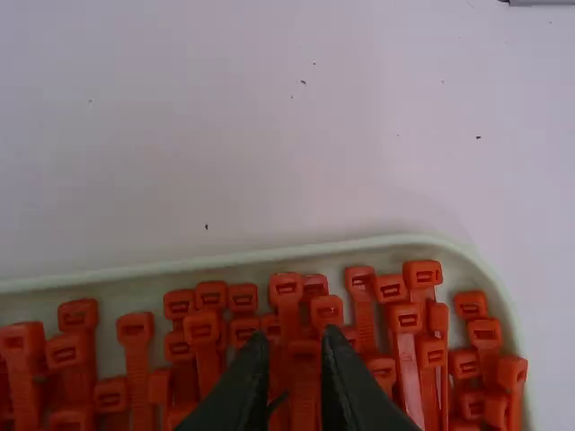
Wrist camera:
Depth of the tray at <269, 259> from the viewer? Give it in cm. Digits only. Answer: 11.1
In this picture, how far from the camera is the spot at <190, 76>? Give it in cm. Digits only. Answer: 12.4
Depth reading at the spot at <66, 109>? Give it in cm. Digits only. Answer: 11.6
